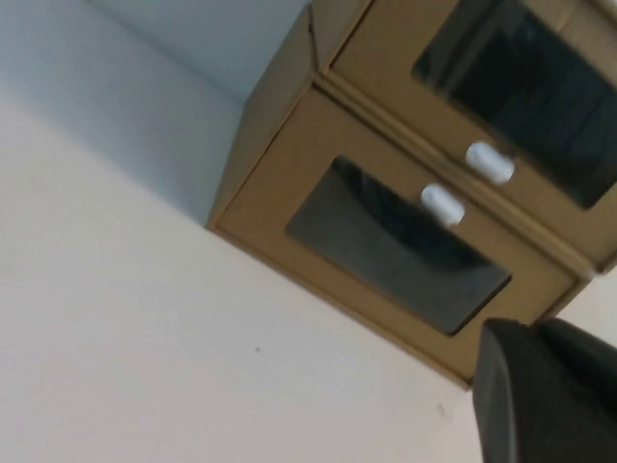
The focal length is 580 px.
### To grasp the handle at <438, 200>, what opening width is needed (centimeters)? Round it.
about 2 centimeters

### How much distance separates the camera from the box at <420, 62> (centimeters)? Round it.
about 38 centimeters

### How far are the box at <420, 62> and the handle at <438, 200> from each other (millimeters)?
about 92 millimeters

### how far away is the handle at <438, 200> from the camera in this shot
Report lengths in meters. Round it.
about 0.40 meters

